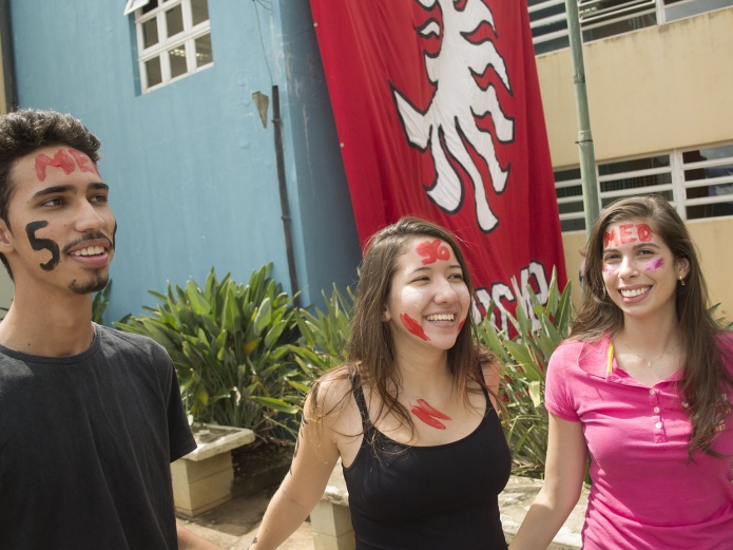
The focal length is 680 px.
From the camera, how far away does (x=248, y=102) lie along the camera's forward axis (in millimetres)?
6213

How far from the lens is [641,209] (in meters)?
2.27

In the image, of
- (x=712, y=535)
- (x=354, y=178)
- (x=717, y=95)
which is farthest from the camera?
(x=717, y=95)

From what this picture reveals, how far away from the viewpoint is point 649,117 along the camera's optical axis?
9772 millimetres

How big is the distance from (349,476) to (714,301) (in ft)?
29.9

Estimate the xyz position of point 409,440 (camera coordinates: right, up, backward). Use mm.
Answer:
(122, -467, -1919)

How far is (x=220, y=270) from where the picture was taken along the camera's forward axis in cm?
668

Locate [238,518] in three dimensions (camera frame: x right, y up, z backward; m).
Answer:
(-0.85, -1.62, -4.52)

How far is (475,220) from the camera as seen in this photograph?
644 centimetres

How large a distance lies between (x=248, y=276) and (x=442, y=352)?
4514 mm

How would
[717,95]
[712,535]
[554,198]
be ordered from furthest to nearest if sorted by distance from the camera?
[717,95] → [554,198] → [712,535]

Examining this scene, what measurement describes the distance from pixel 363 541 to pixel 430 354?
0.57m

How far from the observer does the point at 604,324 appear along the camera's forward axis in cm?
235

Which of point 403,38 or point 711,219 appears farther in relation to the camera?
point 711,219

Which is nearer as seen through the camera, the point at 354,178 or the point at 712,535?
the point at 712,535

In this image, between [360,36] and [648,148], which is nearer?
[360,36]

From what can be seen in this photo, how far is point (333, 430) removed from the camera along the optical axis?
200 centimetres

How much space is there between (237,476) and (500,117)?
4.37m

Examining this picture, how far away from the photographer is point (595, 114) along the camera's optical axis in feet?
33.4

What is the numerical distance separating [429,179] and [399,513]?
458 centimetres

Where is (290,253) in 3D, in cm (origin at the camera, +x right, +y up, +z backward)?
(-67, 19, -598)

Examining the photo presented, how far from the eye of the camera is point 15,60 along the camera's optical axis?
915cm

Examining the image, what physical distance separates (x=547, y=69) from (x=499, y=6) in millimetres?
3572
